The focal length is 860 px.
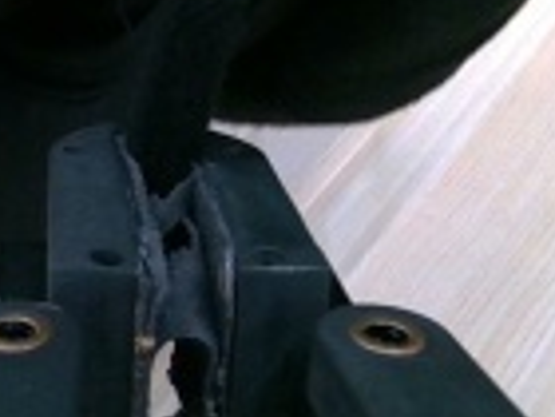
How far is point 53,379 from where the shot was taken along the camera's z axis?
0.212ft

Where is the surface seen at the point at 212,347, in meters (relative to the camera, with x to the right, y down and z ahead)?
(-0.007, 0.014, 0.088)

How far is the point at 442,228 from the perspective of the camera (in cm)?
28.9

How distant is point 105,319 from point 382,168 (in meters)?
0.231

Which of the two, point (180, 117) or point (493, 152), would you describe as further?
point (493, 152)

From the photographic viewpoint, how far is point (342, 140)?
0.312 meters

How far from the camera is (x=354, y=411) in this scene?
70mm

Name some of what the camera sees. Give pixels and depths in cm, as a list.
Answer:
- thin black fabric strap (176,109): 9.7 cm

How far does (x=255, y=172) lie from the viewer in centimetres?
10.3

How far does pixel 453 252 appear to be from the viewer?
0.284m

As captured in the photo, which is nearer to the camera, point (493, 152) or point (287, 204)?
point (287, 204)

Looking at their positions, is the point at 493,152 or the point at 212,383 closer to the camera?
the point at 212,383

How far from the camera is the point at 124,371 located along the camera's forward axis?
0.081 meters

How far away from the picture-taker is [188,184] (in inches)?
4.16

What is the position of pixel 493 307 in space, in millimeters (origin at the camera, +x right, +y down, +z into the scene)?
(60, 28, 271)

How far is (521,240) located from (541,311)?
2.5 centimetres

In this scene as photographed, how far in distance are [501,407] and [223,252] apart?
2.9 centimetres

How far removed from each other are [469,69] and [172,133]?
9.74 inches
